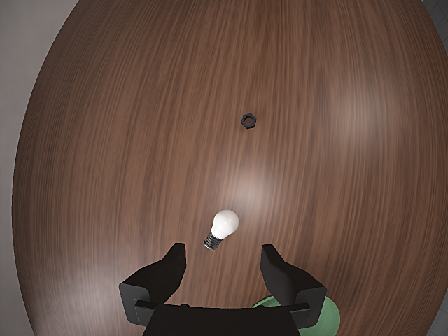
Lining the jaws up with the nut at (x=246, y=117) requires a translation of 27mm right and 130mm up.
For the TCP to aim directly at the bulb at (x=222, y=228), the required in-plane correction is 2mm left and 6mm up.
From where the picture was taken, the nut at (x=246, y=117) is about 236mm away.
The fingertips will meet the spot at (x=173, y=188) after a gripper-frame move of 63mm left, 43mm up and 99mm forward.
